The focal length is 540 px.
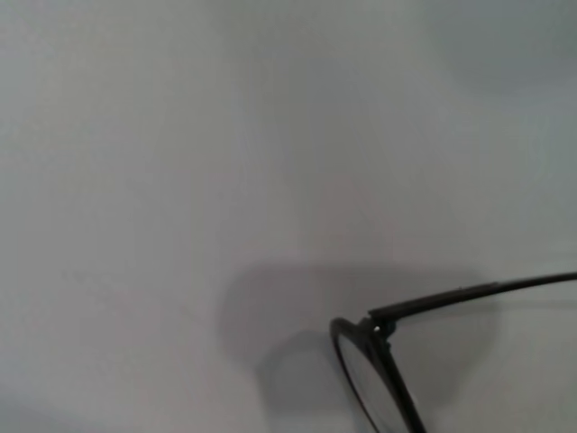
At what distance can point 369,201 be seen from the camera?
0.730 feet

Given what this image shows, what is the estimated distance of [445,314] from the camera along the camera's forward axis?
0.767 feet

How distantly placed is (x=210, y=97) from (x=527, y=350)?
6.89 inches

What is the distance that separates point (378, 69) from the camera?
217 mm

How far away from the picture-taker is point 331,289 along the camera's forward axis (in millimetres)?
225

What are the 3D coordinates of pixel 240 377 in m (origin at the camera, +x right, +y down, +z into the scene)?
(-0.022, 0.065, 0.222)

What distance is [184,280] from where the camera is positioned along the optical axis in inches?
8.39

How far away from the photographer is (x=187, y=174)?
0.209m

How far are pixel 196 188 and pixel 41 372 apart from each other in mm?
90

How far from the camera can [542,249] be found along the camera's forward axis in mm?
237

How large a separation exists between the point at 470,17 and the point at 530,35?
0.027m

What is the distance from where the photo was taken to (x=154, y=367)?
0.708 ft

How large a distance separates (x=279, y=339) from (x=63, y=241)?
9.1 cm

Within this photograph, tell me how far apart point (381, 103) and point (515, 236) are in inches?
3.21

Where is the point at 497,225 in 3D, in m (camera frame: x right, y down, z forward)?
(0.086, 0.003, 0.232)

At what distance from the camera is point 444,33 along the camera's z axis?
22.1 cm

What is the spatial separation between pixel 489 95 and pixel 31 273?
192 mm

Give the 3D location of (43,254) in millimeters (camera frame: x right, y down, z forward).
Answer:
(-93, 14, 204)
